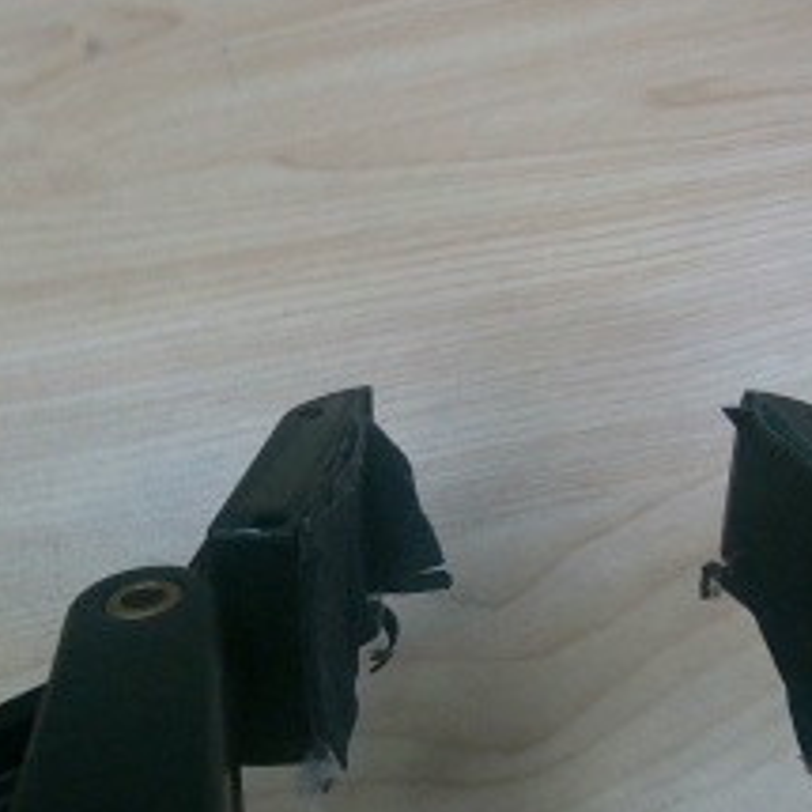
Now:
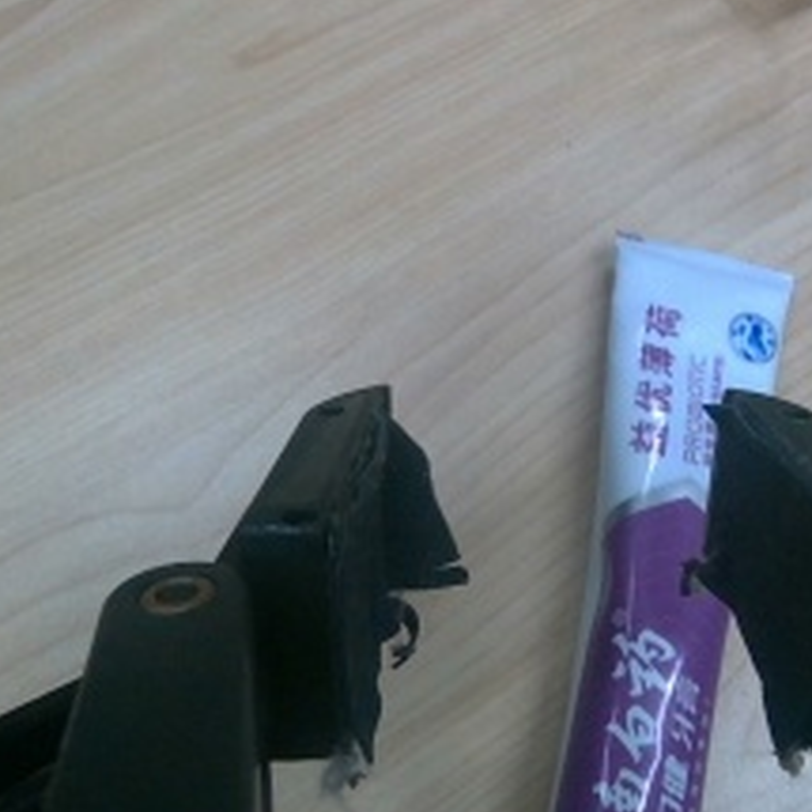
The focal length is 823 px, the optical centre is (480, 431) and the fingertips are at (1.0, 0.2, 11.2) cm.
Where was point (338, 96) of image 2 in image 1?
[765, 167]
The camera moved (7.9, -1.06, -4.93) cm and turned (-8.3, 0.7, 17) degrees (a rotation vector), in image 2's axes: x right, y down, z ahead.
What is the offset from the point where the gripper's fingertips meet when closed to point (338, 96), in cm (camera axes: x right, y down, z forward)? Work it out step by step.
Match in image 1: (765, 167)
Lens distortion: small
Without the rotation = (765, 167) rotated by (8.3, -0.7, -17) degrees = (659, -46)
Parallax in x = 659 - 338 = 321 px
Pixels from centre = 659 - 480 = 179 px
Depth = (focal length * move right - pixels from centre * move ahead) / parallax = (823 * 7.9 - 179 * (-4.93)) / 321 = (6501.7 - (-882.47)) / 321 = 7384.17 / 321 = 23.0 cm
Right of the camera = (x - centre x) * depth / focal length = (338 - 480) * 23.0 / 823 = -4.0 cm
Down from the camera = (y - centre y) * depth / focal length = (96 - 431) * 23.0 / 823 = -9.4 cm
Offset = (right, down, depth) - fingertips = (-4.0, -9.4, 23.0) - (1.0, 0.2, 11.2) = (-5.0, -9.6, 11.8) cm
Between the fingers? no
